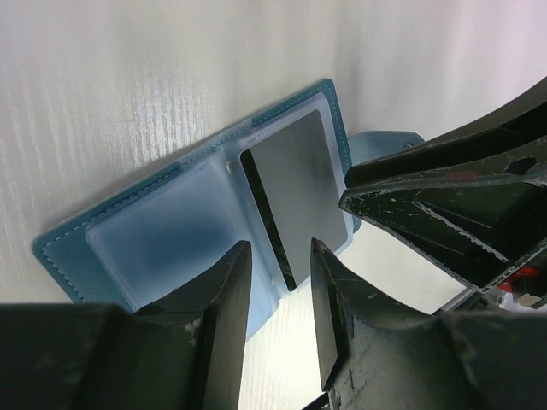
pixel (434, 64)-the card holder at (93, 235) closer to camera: card holder at (93, 235)
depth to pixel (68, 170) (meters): 0.12
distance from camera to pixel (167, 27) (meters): 0.13
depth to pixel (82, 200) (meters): 0.12
